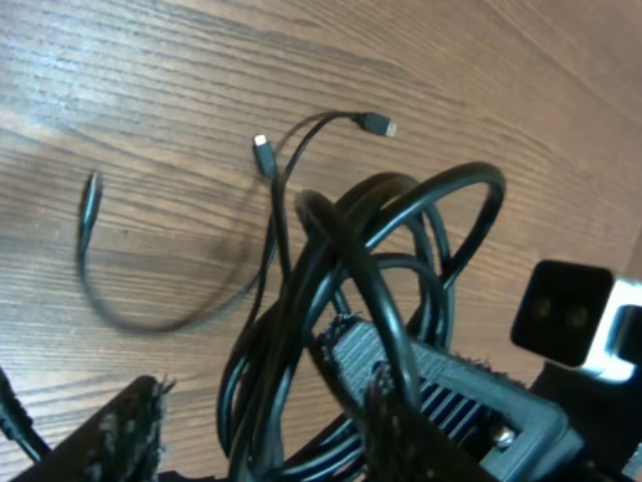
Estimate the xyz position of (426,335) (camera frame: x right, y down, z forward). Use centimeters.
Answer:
(3.6, 3.3, 17.3)

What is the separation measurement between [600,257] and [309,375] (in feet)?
1.737

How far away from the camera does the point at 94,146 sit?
0.282 meters

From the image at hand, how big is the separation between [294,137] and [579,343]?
0.804 ft

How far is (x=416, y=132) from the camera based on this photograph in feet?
1.472

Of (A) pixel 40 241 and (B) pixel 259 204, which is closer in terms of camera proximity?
(A) pixel 40 241

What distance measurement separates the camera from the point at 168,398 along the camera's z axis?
1.186 feet

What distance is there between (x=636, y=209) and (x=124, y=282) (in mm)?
779

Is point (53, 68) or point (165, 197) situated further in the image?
point (165, 197)

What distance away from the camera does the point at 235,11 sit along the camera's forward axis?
0.315 meters

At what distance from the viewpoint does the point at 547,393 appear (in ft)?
0.714

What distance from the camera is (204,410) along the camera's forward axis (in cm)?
38.6

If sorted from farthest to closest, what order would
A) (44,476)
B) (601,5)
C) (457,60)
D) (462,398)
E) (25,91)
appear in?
(601,5) → (457,60) → (25,91) → (462,398) → (44,476)

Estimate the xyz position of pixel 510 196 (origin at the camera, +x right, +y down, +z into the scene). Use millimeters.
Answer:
(213, -51, 567)

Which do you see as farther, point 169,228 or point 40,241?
point 169,228

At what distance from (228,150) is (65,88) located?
114 millimetres

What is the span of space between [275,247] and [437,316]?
23.0 cm

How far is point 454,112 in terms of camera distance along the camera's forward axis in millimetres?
473

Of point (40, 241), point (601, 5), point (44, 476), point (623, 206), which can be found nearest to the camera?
point (44, 476)

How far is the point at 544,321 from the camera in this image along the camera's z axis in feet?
0.689

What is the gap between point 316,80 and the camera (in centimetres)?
36.9

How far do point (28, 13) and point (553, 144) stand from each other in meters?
0.557

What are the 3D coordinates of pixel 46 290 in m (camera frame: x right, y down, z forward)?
(-0.174, 0.031, 0.286)
